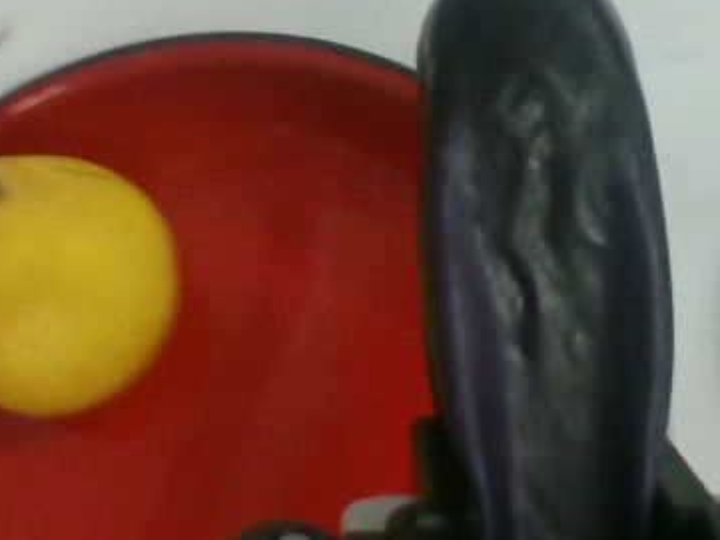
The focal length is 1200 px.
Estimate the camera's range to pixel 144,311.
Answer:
Depth: 33.1 cm.
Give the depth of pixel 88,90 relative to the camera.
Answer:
It's roughly 36.5 cm from the lens.
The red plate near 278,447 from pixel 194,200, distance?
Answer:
I get 8.0 cm.
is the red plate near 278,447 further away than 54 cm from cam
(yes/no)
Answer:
No
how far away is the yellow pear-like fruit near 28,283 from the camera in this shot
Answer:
That's 31.2 cm.
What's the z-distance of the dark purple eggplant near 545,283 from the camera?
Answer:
Close to 14.9 cm.
